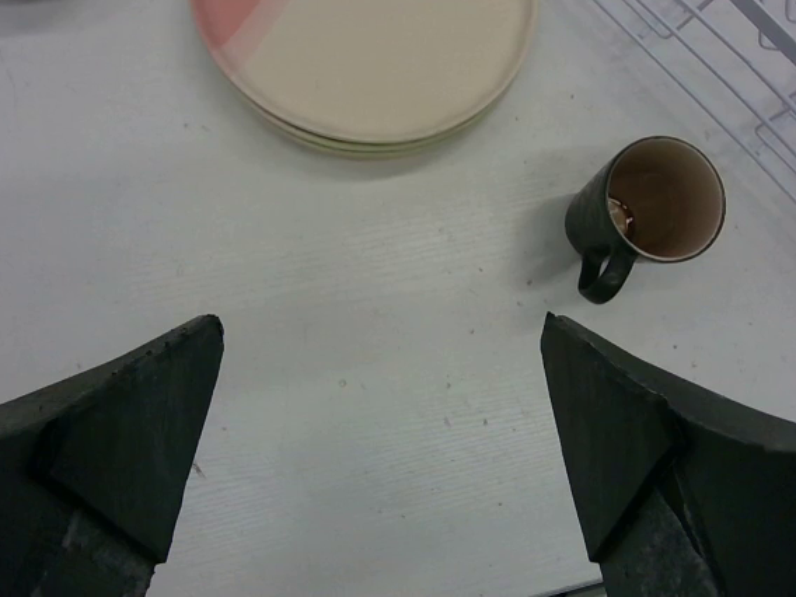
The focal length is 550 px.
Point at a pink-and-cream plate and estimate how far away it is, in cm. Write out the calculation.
Position in the image: (372, 37)
Edges: (203, 38), (530, 38)
Size in pixels = 530 - 203 = 327 px
Physical size ≈ 19.3 cm
Depth = focal length · physical size / size in pixels = 550 · 19.3 / 327 = 32.5 cm
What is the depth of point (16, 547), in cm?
7.2
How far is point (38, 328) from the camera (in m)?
0.317
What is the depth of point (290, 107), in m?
0.307
